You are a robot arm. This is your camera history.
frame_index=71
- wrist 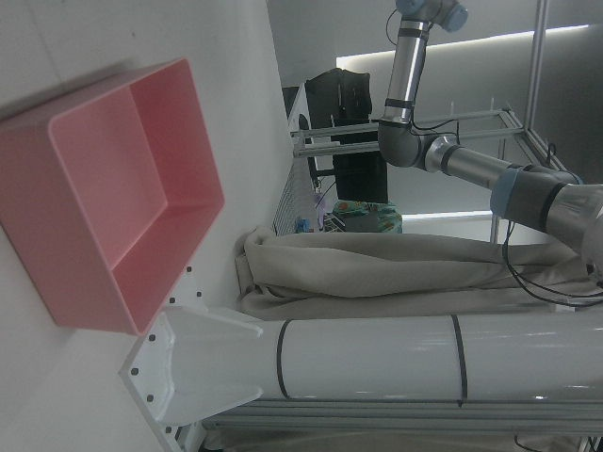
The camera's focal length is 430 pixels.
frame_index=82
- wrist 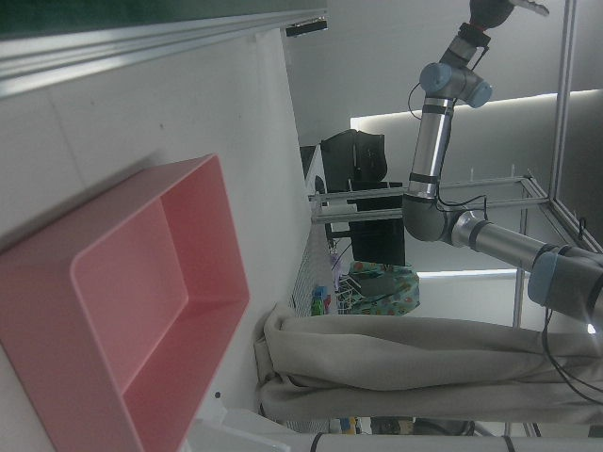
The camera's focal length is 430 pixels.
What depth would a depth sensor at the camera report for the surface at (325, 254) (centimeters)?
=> 209.5 centimeters
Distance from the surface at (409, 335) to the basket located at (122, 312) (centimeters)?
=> 68.7 centimeters
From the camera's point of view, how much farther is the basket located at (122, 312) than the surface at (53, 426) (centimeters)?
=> 13.6 centimeters
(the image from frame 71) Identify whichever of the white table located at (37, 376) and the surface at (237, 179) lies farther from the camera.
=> the surface at (237, 179)
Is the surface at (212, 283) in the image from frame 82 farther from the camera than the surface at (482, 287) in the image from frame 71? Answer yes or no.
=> no
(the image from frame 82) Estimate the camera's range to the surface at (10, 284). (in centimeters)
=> 32.9 centimeters
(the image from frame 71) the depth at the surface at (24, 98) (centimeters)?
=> 46.2 centimeters
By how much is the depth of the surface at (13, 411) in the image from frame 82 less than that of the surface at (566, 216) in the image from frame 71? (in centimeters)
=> 49.2 centimeters
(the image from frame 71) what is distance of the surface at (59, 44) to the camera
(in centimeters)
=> 52.2 centimeters
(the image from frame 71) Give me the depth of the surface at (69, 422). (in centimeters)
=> 49.1 centimeters
